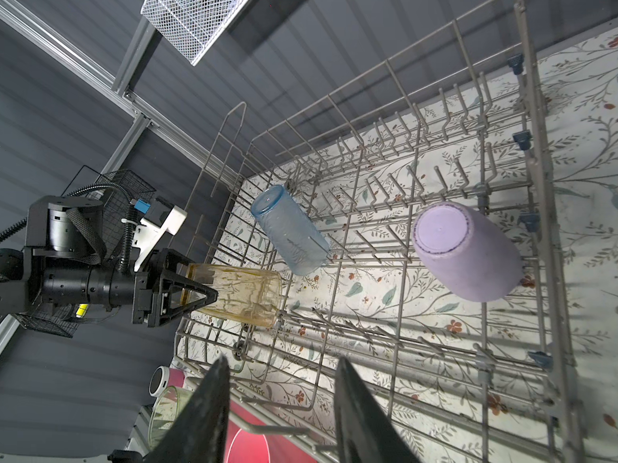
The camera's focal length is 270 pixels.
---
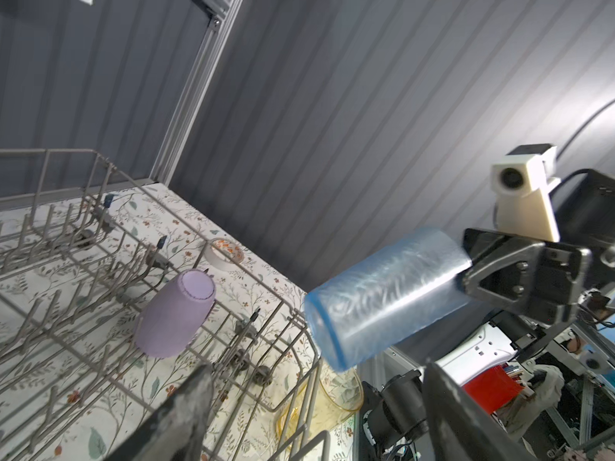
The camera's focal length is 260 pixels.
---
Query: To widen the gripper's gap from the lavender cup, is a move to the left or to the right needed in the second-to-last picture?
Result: Left
